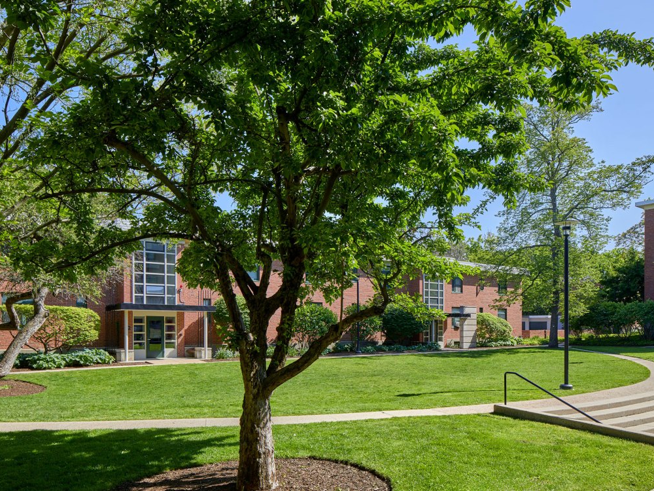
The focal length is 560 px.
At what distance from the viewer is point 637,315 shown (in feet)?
119

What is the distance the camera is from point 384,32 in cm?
597

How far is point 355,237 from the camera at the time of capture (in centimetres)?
610

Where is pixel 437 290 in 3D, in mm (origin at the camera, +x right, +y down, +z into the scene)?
(8196, 3327, 41228)

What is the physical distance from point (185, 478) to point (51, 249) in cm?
364

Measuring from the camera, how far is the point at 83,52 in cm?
1083

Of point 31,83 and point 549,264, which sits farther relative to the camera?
point 549,264

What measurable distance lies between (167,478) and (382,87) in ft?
20.0

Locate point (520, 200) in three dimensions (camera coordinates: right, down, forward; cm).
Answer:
(1235, -285, 3513)

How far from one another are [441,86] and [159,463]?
22.6 feet

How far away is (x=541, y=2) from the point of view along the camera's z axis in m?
5.56

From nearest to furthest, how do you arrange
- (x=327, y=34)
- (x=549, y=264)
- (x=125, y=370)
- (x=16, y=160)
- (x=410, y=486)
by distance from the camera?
(x=327, y=34) → (x=410, y=486) → (x=16, y=160) → (x=125, y=370) → (x=549, y=264)

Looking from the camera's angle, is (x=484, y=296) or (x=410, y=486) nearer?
(x=410, y=486)

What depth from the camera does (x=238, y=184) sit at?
8.57m

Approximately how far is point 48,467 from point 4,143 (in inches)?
262

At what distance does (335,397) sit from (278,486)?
8.10 meters

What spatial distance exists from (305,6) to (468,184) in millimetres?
2906

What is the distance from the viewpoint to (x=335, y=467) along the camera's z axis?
841 cm

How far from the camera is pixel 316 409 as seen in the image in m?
13.2

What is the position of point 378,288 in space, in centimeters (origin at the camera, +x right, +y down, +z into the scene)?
(76, 63, 823)

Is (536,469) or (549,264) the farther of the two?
(549,264)

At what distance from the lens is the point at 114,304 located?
93.8 ft

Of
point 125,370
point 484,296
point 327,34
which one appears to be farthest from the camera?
point 484,296
